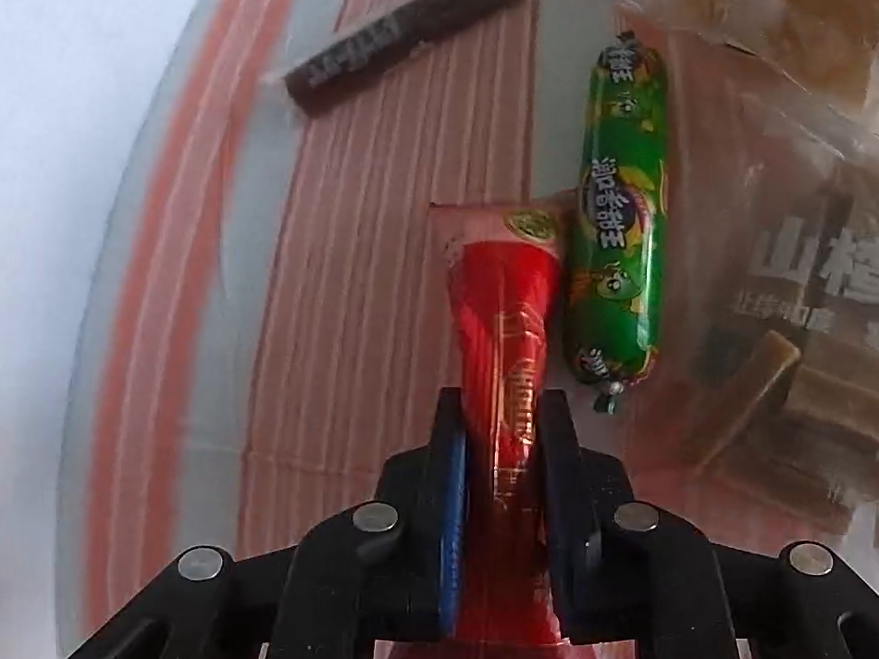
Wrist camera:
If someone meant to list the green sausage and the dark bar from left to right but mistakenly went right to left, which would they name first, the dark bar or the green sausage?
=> The green sausage.
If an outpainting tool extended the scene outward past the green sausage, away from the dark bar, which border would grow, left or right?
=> Right.
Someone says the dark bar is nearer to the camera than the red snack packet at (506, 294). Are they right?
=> No.
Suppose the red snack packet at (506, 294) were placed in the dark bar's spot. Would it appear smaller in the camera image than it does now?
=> Yes.
